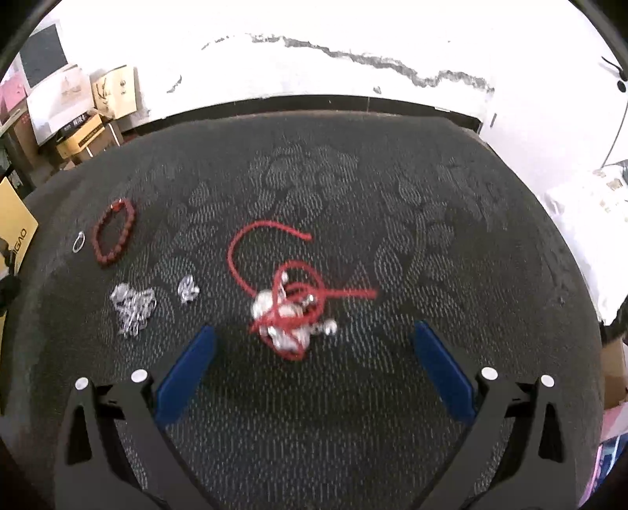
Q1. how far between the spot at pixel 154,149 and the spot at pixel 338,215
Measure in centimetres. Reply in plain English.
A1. Measured point to point, the spot at pixel 154,149 and the spot at pixel 338,215 are 24.5 centimeters apart.

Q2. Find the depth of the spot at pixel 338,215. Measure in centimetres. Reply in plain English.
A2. The spot at pixel 338,215 sits 15.3 centimeters from the camera.

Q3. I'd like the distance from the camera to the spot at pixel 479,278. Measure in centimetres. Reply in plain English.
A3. The z-distance from the camera to the spot at pixel 479,278 is 12.6 centimeters.

